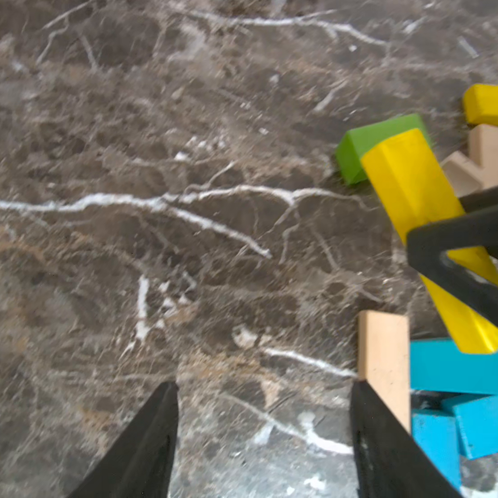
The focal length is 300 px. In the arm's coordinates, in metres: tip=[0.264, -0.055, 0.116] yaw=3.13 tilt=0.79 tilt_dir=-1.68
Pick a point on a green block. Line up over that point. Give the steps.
Green block: pixel (361, 139)
Spot straight below the gripper: (246, 363)
Error right in the image ≈ 0.080 m
Error up in the image ≈ 0.143 m
Image right, in the arm's axes = (cos(yaw), sin(yaw)) = (cos(3.13), sin(3.13)) = (-1.000, 0.012)
Image up, in the arm's axes = (-sin(yaw), cos(yaw)) = (-0.012, -1.000)
Move = error right × image right + error up × image up = 0.080 × (-1.000, 0.012) + 0.143 × (-0.012, -1.000) = (-0.082, -0.142) m
Target = tip + move = (0.264, -0.055) + (-0.082, -0.142) = (0.182, -0.197) m
Distance to move = √((-0.082)² + (-0.142)²) = 0.164 m
Lined up to begin with (within 0.02 m)? 0.164 ≥ 0.02, so no
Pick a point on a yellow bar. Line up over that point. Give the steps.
Yellow bar: pixel (496, 105)
Spot straight below the gripper: (246, 363)
Error right in the image ≈ 0.212 m
Error up in the image ≈ 0.191 m
Image right, in the arm's axes = (cos(yaw), sin(yaw)) = (cos(3.13), sin(3.13)) = (-1.000, 0.012)
Image up, in the arm's axes = (-sin(yaw), cos(yaw)) = (-0.012, -1.000)
Move = error right × image right + error up × image up = 0.212 × (-1.000, 0.012) + 0.191 × (-0.012, -1.000) = (-0.214, -0.188) m
Target = tip + move = (0.264, -0.055) + (-0.214, -0.188) = (0.050, -0.243) m
Distance to move = √((-0.214)² + (-0.188)²) = 0.285 m
Lined up to begin with (within 0.02 m)? 0.285 ≥ 0.02, so no
